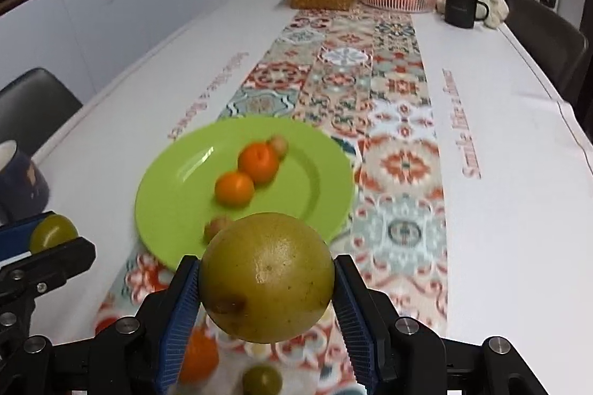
**For my lab report, what is the width of the large yellow-green fruit at (266, 273)? I need it in centimetres.**
4.3 cm

**How far off is the large yellow-green fruit at (266, 273) from whoever took this picture? I need it in centimetres.**
9.3 cm

**whats closer to the camera the green tomato at (55, 229) or the black mug at (461, 2)**
the green tomato

